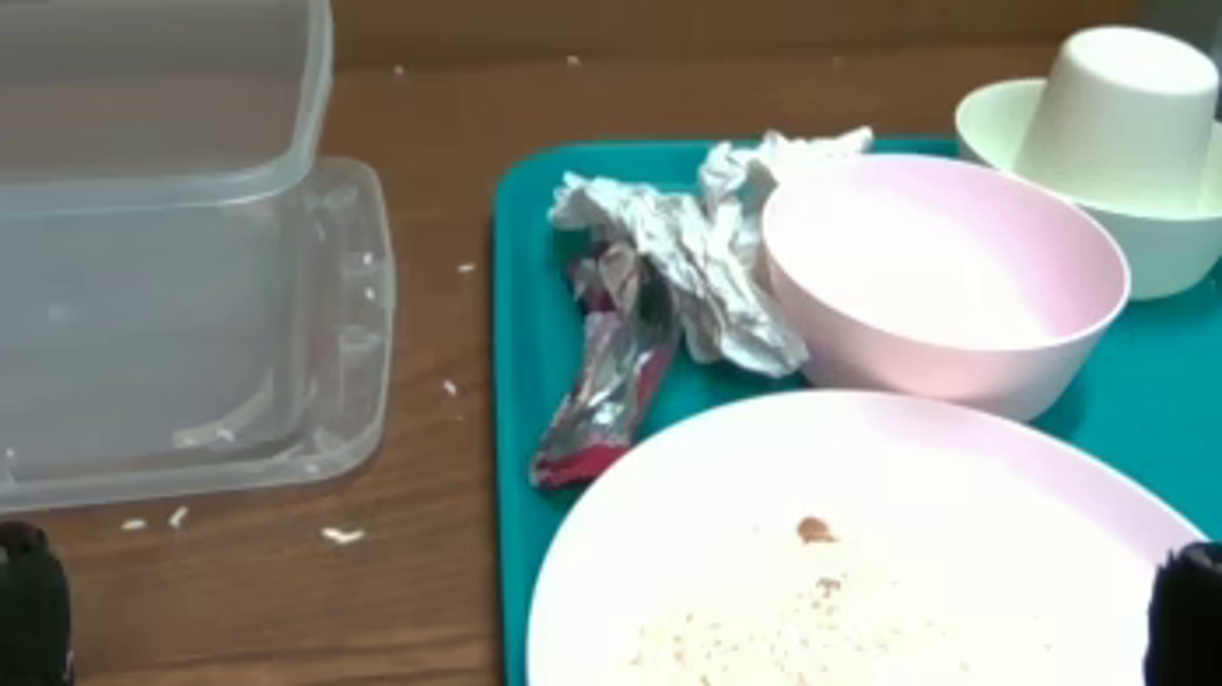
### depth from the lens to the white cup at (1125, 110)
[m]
Roughly 0.416 meters

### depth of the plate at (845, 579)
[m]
Roughly 0.306 meters

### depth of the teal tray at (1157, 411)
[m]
Roughly 0.383 meters

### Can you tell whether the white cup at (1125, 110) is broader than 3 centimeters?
Yes

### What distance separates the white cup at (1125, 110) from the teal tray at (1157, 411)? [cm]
Roughly 10.9 centimeters

